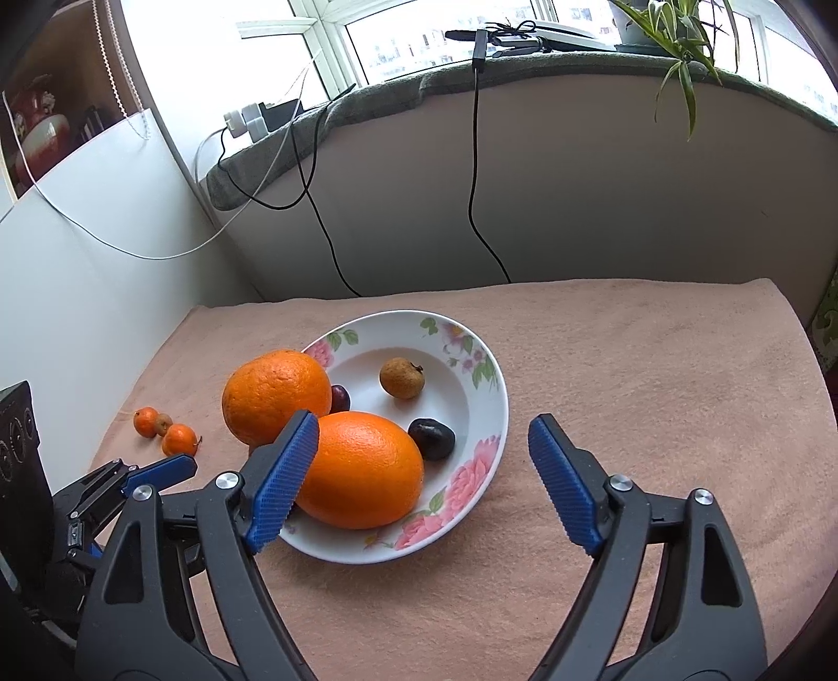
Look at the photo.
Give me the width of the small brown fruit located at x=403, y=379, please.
~3 cm
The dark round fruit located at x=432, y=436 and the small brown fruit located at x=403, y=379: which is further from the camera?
The small brown fruit
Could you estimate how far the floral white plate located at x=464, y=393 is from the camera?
~19 cm
